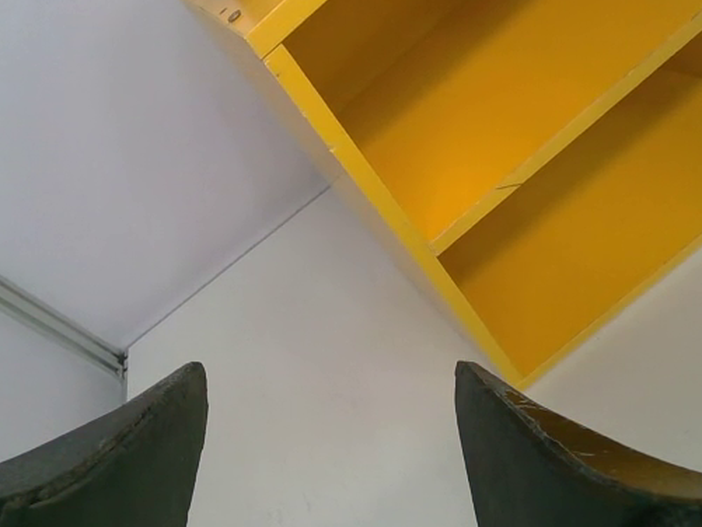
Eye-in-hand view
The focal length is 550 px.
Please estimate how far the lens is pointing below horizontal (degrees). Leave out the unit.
37

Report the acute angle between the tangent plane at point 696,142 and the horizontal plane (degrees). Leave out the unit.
1

